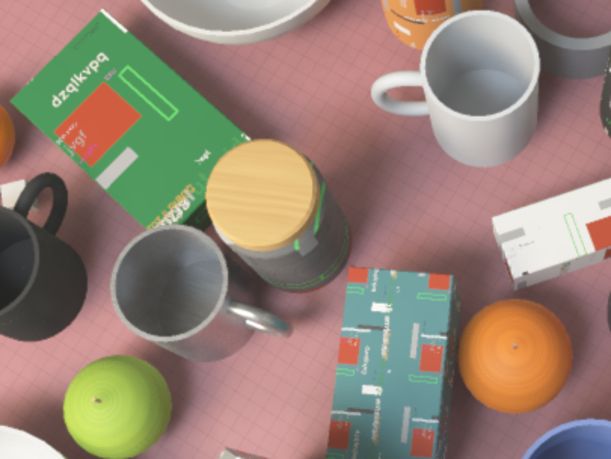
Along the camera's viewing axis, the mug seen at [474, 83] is 75.0 cm out.
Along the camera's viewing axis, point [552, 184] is 72.3 cm out.
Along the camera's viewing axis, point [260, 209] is 62.7 cm out.
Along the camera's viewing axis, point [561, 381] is 64.0 cm out.
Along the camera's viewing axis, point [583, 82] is 73.9 cm out.
